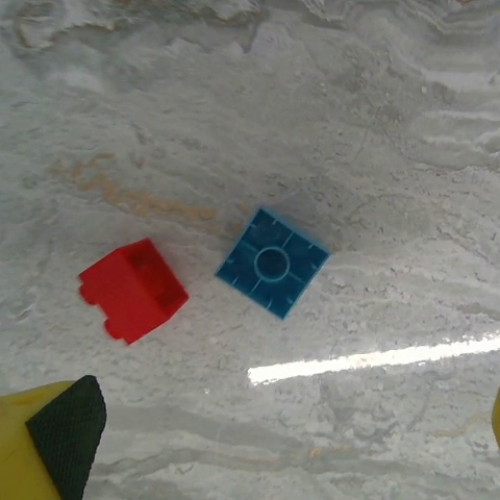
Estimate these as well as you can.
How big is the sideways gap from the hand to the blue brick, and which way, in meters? left 0.008 m
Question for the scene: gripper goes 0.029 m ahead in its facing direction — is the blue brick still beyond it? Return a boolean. true
